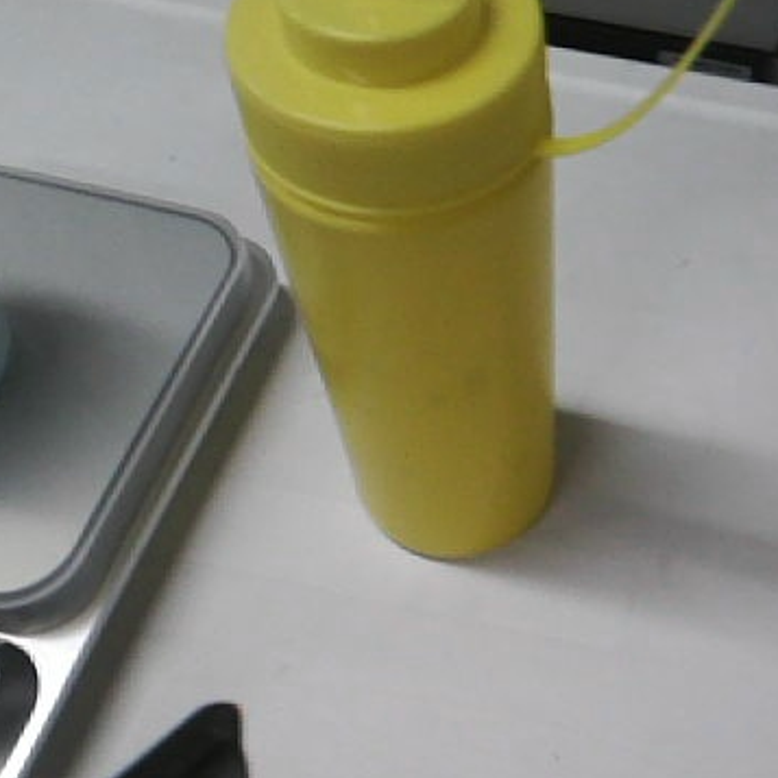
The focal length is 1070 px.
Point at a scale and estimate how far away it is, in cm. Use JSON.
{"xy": [5, 528], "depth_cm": 29.6}
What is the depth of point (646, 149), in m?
0.42
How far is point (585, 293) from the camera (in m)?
0.38
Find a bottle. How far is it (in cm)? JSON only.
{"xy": [393, 103], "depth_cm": 19.0}
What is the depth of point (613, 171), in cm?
41.4
